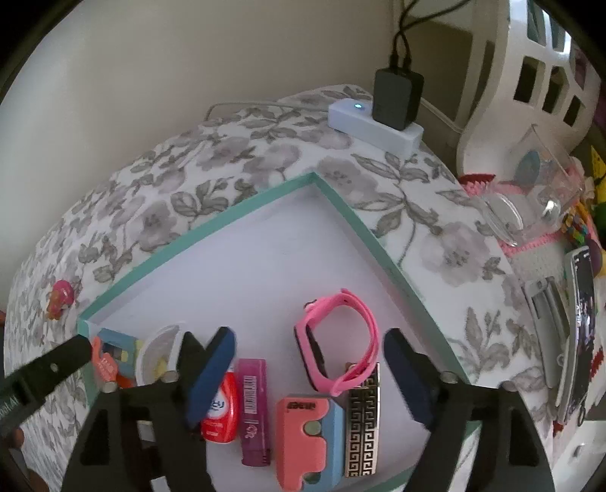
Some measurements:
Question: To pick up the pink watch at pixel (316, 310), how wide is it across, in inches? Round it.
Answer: 2 in.

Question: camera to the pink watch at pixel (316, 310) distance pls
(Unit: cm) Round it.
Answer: 15 cm.

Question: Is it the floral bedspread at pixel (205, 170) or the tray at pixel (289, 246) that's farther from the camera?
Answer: The floral bedspread.

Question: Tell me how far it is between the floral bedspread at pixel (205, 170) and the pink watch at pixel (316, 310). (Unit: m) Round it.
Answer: 0.23 m.

